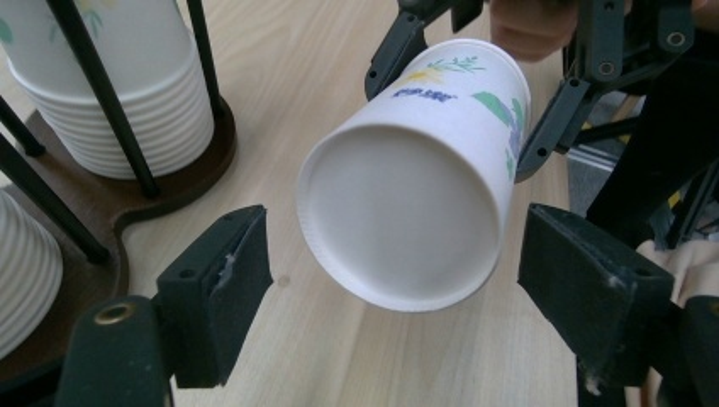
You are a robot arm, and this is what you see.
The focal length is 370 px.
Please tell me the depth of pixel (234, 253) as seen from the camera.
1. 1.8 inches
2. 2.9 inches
2. 2.9 inches
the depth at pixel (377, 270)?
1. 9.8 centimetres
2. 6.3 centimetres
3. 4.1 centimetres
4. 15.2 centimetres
1. 9.8 centimetres
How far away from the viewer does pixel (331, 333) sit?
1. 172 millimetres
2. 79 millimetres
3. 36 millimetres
1. 172 millimetres
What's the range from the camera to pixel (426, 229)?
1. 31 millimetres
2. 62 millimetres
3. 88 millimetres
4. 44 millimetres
3. 88 millimetres
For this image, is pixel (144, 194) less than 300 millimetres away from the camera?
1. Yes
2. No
1. Yes
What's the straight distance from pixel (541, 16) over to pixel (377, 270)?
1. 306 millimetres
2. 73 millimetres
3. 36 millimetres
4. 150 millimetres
4. 150 millimetres
